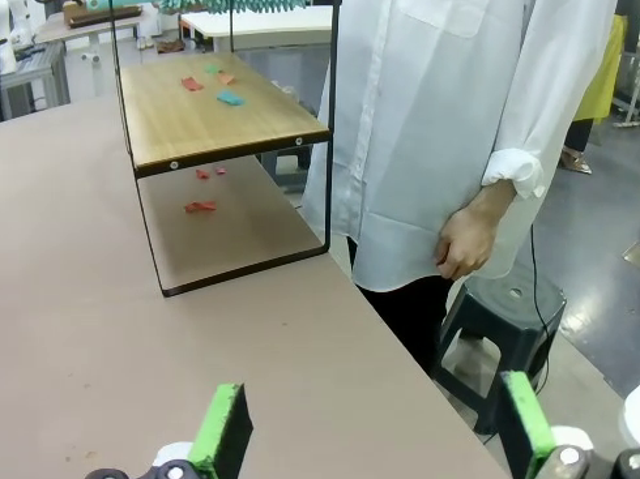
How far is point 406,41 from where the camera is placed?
57.6cm

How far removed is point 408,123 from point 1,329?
1.892ft

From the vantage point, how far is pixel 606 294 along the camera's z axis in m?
1.831

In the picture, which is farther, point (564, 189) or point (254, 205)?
point (564, 189)

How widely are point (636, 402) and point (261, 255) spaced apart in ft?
1.541

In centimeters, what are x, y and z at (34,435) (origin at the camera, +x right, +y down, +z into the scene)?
(-26.9, 17.7, 35.4)

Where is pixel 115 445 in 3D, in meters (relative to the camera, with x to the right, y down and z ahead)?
(-0.182, 0.177, 0.358)

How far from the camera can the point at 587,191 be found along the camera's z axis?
8.555 ft

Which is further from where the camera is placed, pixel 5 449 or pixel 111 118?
pixel 111 118

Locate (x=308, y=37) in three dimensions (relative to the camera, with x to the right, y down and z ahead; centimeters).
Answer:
(-5.5, -84.1, 183.3)

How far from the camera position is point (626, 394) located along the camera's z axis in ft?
4.545

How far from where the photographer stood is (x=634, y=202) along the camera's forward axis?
2536 millimetres

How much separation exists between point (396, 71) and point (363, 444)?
46.8 centimetres

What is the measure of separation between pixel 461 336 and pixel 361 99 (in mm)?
1150

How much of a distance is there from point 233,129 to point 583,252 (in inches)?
83.52

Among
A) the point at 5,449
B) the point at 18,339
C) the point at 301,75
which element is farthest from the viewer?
the point at 301,75

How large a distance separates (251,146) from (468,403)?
115.6 cm

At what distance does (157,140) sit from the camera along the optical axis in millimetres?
469

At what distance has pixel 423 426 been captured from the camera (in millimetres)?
387

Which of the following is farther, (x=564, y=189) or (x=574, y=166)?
(x=574, y=166)

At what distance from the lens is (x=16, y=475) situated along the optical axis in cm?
31.8

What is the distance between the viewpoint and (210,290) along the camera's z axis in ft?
1.724

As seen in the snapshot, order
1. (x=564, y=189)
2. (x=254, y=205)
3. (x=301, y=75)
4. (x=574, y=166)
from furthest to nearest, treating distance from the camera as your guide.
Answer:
(x=301, y=75), (x=574, y=166), (x=564, y=189), (x=254, y=205)
